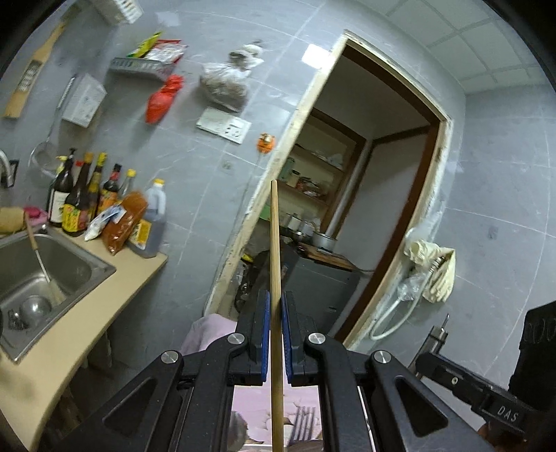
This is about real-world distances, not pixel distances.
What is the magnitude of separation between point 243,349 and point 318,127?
2.265 metres

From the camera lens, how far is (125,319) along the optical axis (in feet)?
2.399

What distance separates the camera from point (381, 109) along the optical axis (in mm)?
1376

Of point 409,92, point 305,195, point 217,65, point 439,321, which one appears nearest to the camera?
point 217,65

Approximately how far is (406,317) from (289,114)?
0.970 metres

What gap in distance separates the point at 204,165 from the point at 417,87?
3.549 ft

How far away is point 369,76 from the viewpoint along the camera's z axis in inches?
41.92

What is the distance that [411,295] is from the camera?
750 millimetres

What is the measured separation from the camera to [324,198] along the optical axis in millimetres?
2094

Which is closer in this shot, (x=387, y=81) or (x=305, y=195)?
(x=387, y=81)

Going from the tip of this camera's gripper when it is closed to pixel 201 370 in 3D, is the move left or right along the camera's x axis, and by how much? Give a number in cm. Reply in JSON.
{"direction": "left", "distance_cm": 2.5}

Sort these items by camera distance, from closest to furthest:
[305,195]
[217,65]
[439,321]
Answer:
[217,65], [439,321], [305,195]

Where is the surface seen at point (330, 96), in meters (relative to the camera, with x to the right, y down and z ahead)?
(0.520, -1.348, 1.599)

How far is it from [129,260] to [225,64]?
692 mm

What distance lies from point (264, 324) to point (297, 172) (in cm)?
207.8

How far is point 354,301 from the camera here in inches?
50.39

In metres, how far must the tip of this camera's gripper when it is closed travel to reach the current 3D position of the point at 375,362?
0.078

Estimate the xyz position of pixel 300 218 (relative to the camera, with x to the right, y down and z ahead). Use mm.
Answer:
(255, -232, 2114)

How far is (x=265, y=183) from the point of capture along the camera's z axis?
720mm

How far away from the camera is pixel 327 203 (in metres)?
2.071

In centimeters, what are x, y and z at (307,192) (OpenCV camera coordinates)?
(31.8, -49.0, 204.0)

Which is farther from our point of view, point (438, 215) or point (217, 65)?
point (438, 215)

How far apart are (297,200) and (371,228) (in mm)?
875

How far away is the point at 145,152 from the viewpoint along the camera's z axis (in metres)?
0.606

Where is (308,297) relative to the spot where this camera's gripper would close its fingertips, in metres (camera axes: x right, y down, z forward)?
(0.201, 0.292, 1.110)

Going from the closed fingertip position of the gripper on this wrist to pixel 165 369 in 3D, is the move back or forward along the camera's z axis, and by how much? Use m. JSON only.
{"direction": "back", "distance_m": 0.073}
